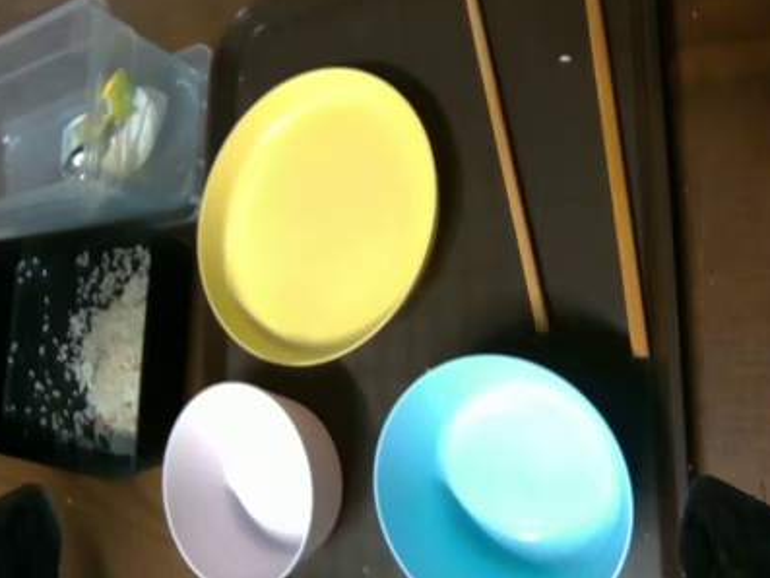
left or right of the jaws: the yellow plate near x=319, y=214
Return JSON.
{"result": "left"}
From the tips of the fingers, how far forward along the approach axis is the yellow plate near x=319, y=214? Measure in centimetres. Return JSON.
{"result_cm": 31.9}
